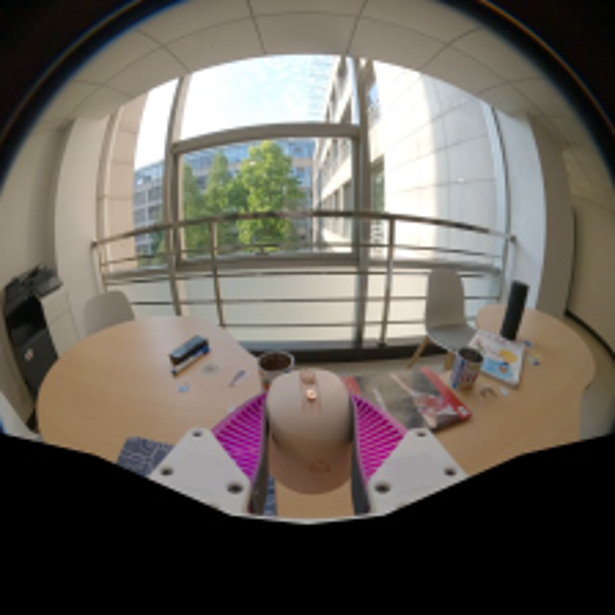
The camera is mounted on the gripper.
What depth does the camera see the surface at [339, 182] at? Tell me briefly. Seen from the camera, the surface at [339, 182] lies at a depth of 161 centimetres.
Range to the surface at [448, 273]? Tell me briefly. The range from the camera to the surface at [448, 273] is 137 centimetres.
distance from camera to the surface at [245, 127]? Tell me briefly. The z-distance from the camera to the surface at [245, 127] is 139 centimetres.
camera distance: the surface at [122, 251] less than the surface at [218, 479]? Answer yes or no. No
